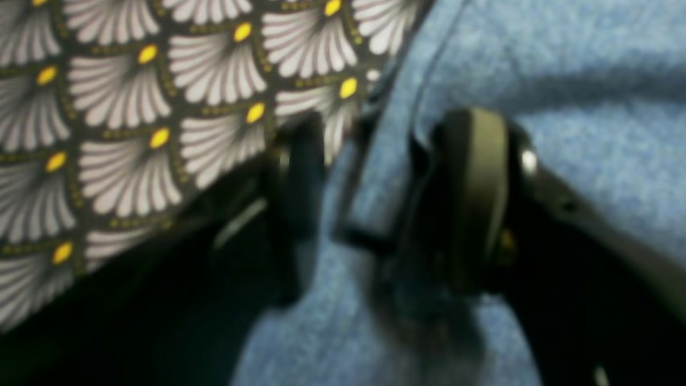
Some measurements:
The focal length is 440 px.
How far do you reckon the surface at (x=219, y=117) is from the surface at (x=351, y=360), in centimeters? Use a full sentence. The 3D distance between the surface at (x=219, y=117) and the surface at (x=351, y=360) comes to 7.6 cm.
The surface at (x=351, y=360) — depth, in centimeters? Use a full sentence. The distance between the lens and the surface at (x=351, y=360) is 10.2 cm.
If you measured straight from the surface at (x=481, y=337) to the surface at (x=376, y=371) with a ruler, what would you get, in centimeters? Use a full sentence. The direct distance between the surface at (x=481, y=337) and the surface at (x=376, y=371) works out to 2.5 cm.
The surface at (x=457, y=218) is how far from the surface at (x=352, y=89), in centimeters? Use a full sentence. The direct distance between the surface at (x=352, y=89) and the surface at (x=457, y=218) works out to 5.8 cm.
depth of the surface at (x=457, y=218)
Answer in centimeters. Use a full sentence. Relative to the camera, the surface at (x=457, y=218) sits at a depth of 8.7 cm.
